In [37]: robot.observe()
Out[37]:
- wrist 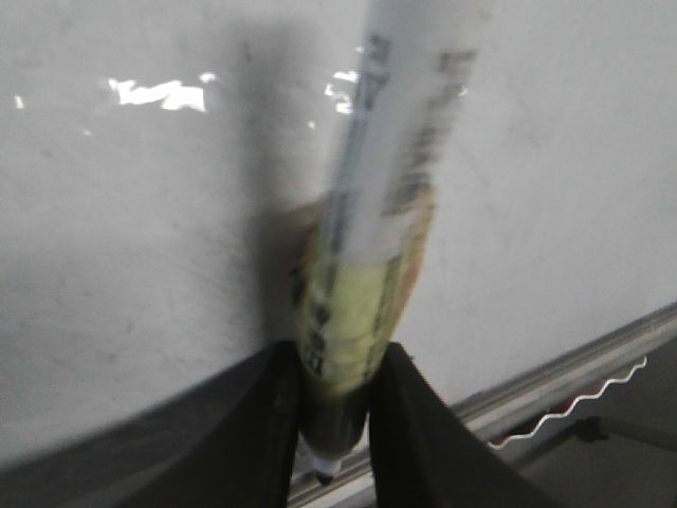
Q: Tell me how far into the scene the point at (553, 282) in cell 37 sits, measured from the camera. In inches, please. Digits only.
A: 6.6
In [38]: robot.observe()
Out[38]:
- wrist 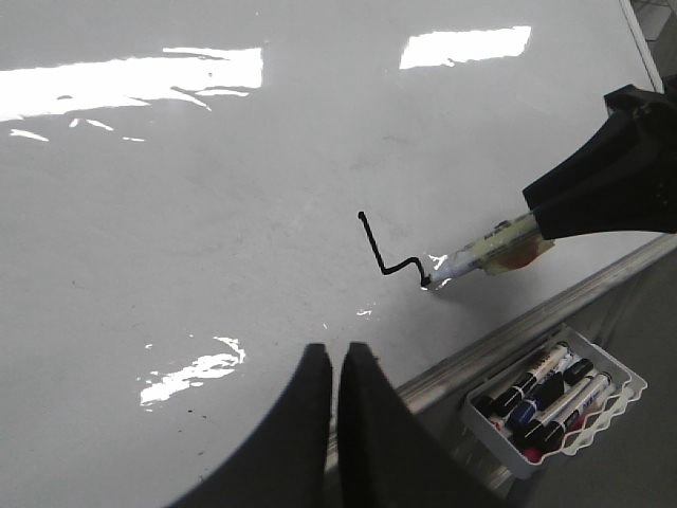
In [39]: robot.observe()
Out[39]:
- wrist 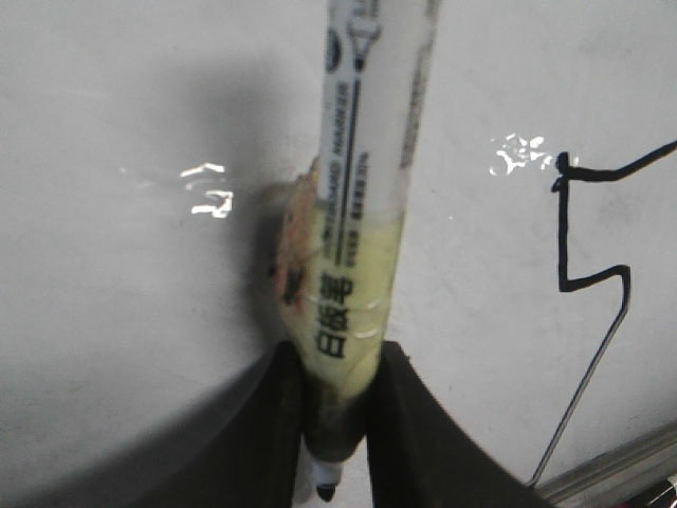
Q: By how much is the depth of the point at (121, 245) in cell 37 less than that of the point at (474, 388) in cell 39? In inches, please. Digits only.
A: 2.9
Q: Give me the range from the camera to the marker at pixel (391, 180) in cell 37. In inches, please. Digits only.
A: 2.8
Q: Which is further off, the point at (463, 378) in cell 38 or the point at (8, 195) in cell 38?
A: point at (463, 378) in cell 38
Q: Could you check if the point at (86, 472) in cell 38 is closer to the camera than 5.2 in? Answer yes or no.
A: no
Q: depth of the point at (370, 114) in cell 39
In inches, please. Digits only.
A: 2.7
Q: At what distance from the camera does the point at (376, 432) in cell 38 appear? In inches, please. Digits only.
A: 3.1
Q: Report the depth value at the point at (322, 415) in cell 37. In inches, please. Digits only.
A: 3.8
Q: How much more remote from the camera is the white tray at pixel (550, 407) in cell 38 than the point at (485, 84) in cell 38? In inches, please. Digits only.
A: 4.7
